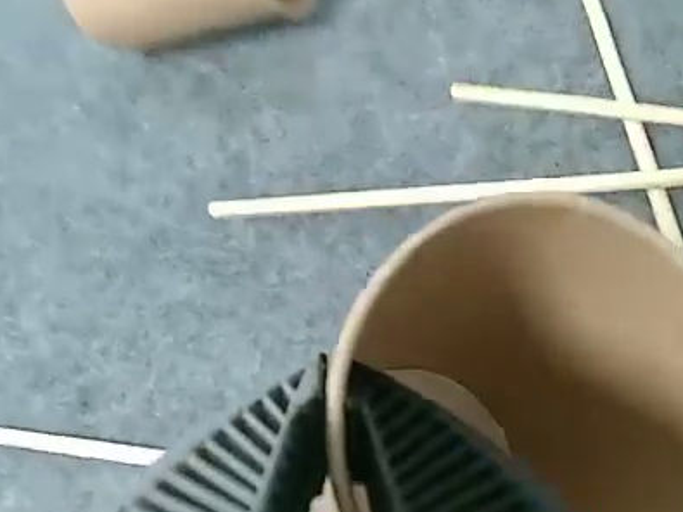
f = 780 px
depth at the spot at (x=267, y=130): 0.298 m
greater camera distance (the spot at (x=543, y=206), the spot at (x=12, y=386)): the spot at (x=12, y=386)
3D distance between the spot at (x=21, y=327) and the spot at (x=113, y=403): 0.059 m
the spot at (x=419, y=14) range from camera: 0.296 m
